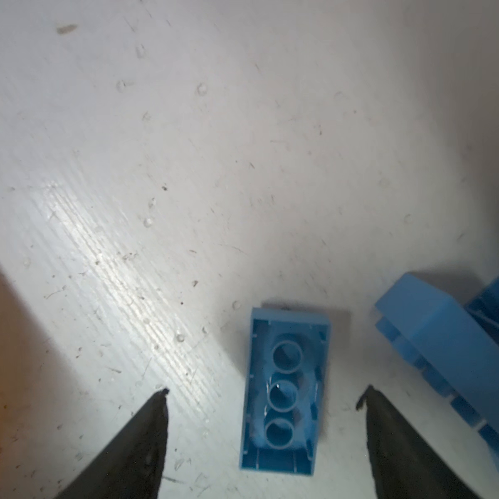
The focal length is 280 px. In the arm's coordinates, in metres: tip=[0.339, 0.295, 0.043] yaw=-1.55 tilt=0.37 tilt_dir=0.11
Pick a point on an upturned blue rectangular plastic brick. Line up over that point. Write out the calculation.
Upturned blue rectangular plastic brick: pixel (282, 389)
Spot straight below the gripper: (266, 370)
Offset right in the picture ≈ 0.006 m
Offset up in the picture ≈ -0.009 m
Picture right, in the arm's axes = (cos(yaw), sin(yaw)) = (cos(-1.55), sin(-1.55)) = (0.021, -1.000)
Picture up, in the arm's axes = (-sin(yaw), cos(yaw)) = (1.000, 0.021)
Move = offset right × picture right + offset up × picture up = 0.006 × (0.021, -1.000) + (-0.009) × (1.000, 0.021) = (-0.009, -0.006) m
Target = tip + move = (0.339, 0.295) + (-0.009, -0.006) = (0.330, 0.289) m
Distance to move = √((-0.009)² + (-0.006)²) = 0.011 m
Lined up before moving (within 0.02 m)? 0.011 < 0.02, so yes
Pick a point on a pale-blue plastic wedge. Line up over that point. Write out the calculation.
Pale-blue plastic wedge: pixel (475, 367)
Spot straight below the gripper: (266, 370)
Offset right in the picture ≈ 0.069 m
Offset up in the picture ≈ 0.012 m
Picture right, in the arm's axes = (cos(yaw), sin(yaw)) = (cos(-1.55), sin(-1.55)) = (0.021, -1.000)
Picture up, in the arm's axes = (-sin(yaw), cos(yaw)) = (1.000, 0.021)
Move = offset right × picture right + offset up × picture up = 0.069 × (0.021, -1.000) + 0.012 × (1.000, 0.021) = (0.013, -0.069) m
Target = tip + move = (0.339, 0.295) + (0.013, -0.069) = (0.352, 0.226) m
Distance to move = √(0.013² + (-0.069)²) = 0.070 m
Lined up before moving (within 0.02 m)? 0.070 ≥ 0.02, so no
